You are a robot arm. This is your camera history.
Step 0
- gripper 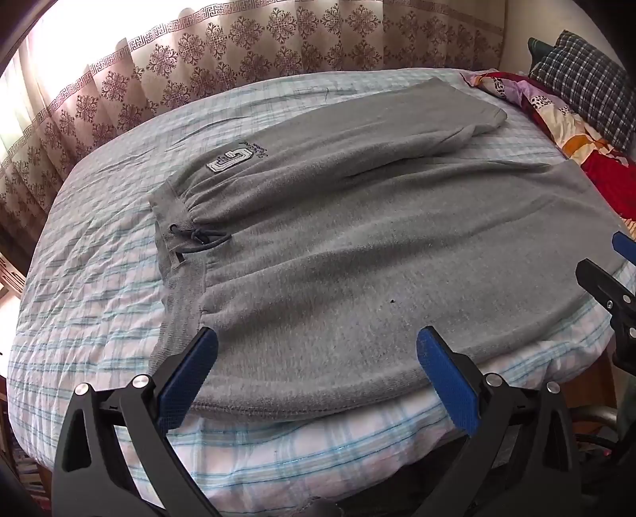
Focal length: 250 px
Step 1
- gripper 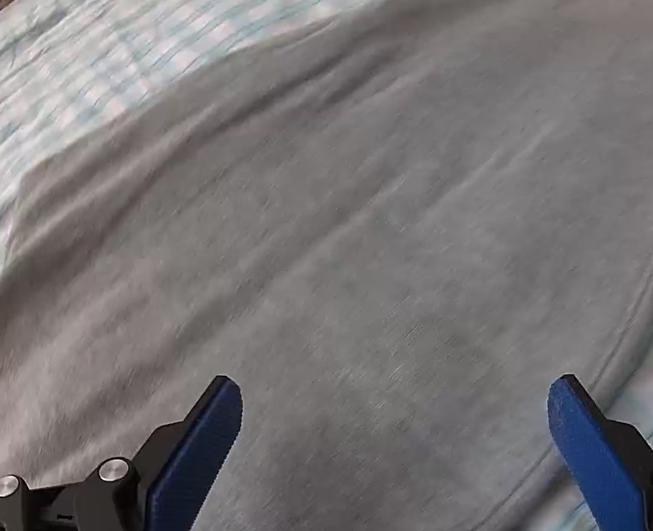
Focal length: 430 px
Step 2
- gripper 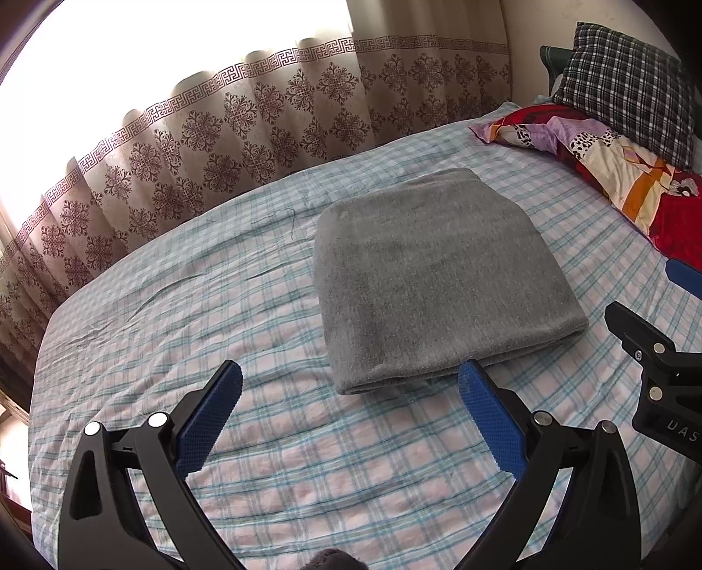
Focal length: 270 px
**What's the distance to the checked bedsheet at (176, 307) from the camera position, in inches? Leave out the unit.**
13.9

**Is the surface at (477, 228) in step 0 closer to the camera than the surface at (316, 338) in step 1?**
No

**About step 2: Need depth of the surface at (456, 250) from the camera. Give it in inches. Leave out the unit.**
9.7

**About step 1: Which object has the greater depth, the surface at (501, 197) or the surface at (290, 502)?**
surface at (501, 197)

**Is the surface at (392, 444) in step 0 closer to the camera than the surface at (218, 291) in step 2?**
Yes

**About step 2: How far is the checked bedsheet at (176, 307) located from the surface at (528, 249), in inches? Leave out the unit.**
18.3

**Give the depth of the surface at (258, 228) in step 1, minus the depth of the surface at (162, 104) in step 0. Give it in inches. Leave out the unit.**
-17.2

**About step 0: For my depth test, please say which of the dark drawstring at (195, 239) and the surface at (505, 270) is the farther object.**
dark drawstring at (195, 239)

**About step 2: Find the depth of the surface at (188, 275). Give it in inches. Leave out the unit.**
15.7

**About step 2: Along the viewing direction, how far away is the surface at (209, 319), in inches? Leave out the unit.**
12.6

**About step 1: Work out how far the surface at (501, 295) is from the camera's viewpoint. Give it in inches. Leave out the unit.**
5.7

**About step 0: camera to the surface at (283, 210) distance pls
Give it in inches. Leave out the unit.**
9.8

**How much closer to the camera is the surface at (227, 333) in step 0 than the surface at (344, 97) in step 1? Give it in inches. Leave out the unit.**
1.8

